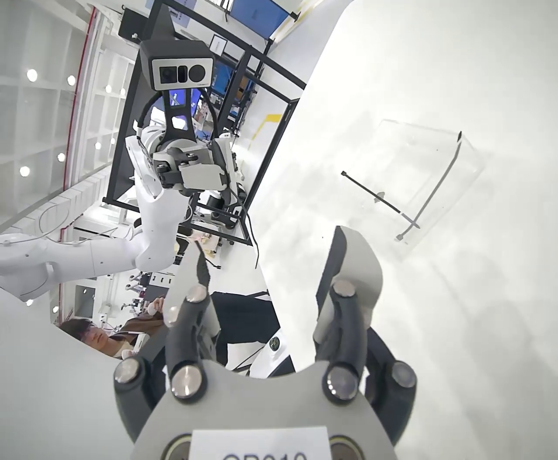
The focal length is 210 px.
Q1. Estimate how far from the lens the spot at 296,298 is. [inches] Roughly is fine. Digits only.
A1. 13

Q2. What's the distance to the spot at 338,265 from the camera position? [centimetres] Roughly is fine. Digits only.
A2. 9

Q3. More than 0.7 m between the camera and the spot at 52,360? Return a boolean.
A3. false

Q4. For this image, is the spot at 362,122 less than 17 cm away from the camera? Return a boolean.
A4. false

